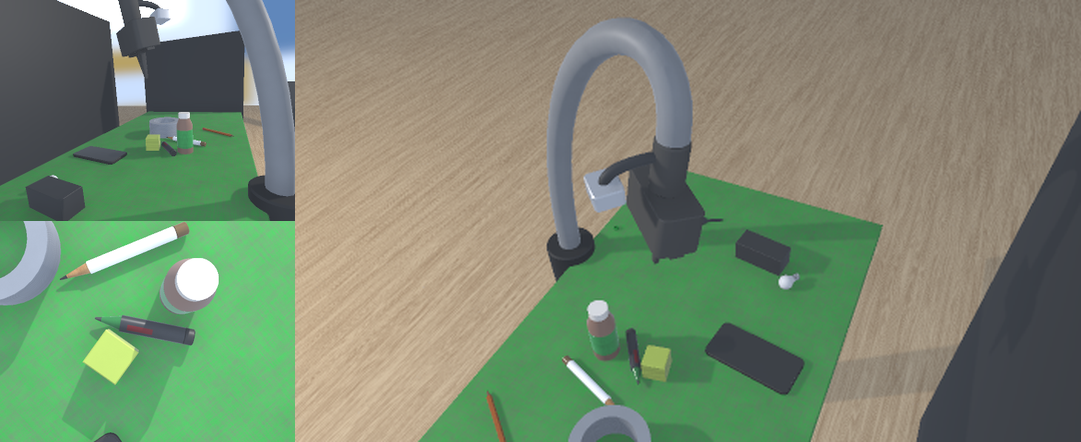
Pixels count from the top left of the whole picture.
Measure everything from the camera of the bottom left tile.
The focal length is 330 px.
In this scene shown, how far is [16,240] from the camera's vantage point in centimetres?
33.4

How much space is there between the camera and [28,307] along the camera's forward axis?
335 millimetres

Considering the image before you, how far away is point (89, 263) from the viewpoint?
0.323 metres

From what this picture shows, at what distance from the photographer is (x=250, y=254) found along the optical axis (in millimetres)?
339

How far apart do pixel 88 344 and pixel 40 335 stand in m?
0.049

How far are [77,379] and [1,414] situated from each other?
85 mm

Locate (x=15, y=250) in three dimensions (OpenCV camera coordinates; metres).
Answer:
(-0.133, -0.082, 0.334)

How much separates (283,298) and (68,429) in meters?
0.262

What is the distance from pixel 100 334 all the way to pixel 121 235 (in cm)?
10.3

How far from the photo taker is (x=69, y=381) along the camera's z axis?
33.7 cm

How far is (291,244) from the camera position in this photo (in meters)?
0.340

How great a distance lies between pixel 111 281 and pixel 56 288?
0.057 metres

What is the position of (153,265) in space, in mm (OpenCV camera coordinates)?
(6, -68, 337)

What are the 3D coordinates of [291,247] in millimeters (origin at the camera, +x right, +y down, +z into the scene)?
(151, -88, 340)

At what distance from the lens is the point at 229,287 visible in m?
0.339

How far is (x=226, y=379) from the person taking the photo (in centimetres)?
34.1

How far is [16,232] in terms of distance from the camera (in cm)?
33.4

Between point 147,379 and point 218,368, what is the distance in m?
0.075
